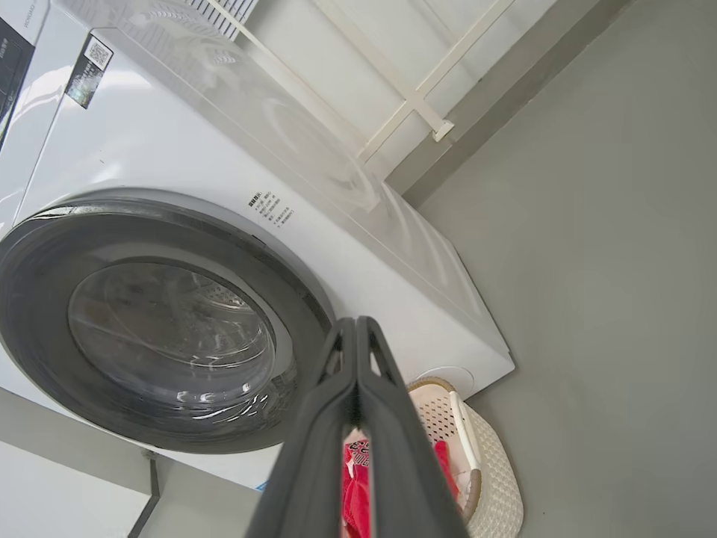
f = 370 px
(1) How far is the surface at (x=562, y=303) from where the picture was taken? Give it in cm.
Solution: 63.4 centimetres.
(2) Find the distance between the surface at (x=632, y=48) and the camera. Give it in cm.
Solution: Somewhere near 90.7 centimetres.
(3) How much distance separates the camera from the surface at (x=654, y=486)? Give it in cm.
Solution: About 38.7 centimetres.
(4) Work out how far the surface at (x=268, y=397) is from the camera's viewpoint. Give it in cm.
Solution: I'd estimate 58.9 centimetres.
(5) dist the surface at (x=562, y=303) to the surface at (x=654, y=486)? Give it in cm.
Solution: My estimate is 30.6 centimetres.
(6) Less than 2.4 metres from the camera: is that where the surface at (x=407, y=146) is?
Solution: yes
